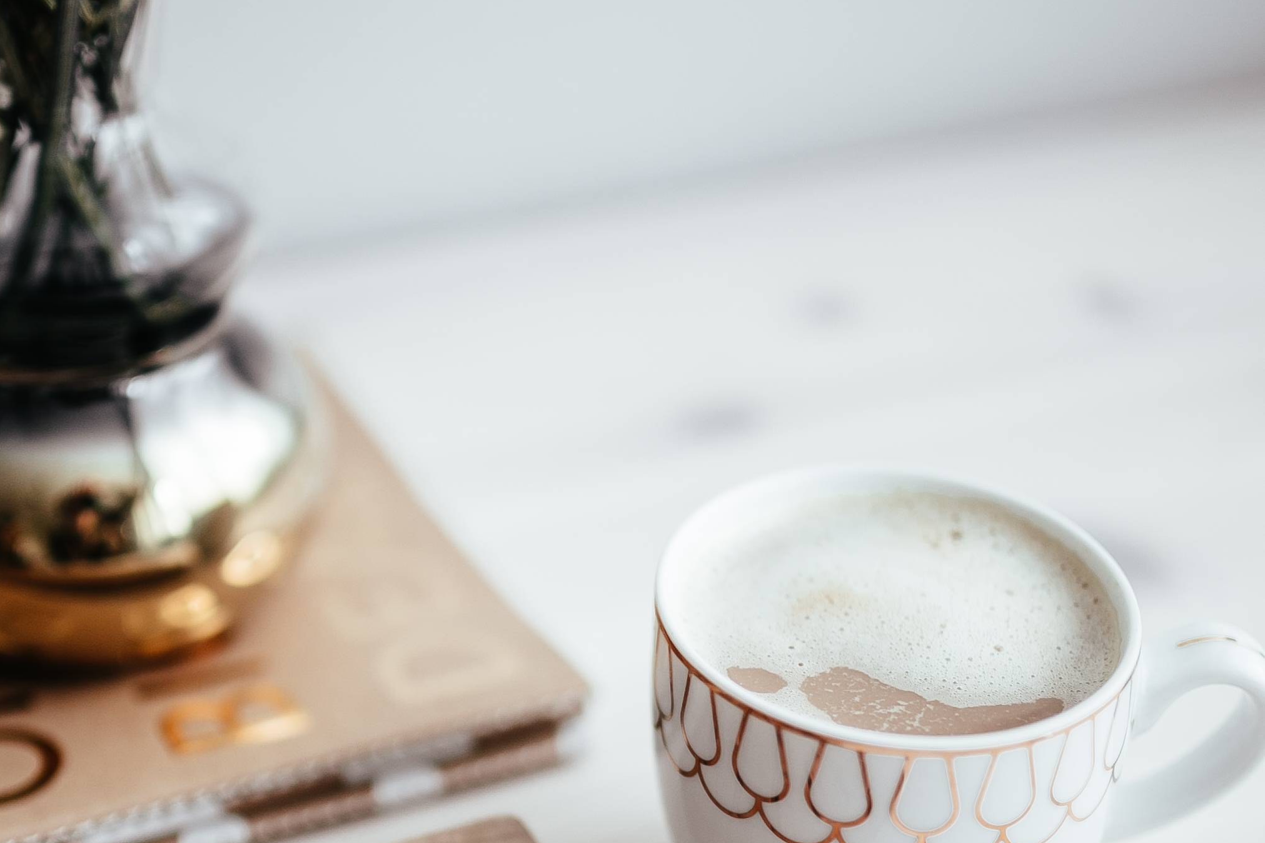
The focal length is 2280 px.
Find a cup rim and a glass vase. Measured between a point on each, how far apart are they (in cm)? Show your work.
Cup rim: at (902, 482), depth: about 42.3 cm
Glass vase: at (72, 352), depth: about 43.7 cm
Difference in the image plane: about 15.8 cm
Depth difference = 43.7 - 42.3 = 1.4 cm
Straight-line distance = sqrt(difference in the image plane^2 + depth difference^2) = sqrt(15.8^2 + 1.4^2) = 15.9 cm
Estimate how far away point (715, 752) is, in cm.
37.7
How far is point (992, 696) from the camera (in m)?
0.38
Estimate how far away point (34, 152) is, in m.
0.43
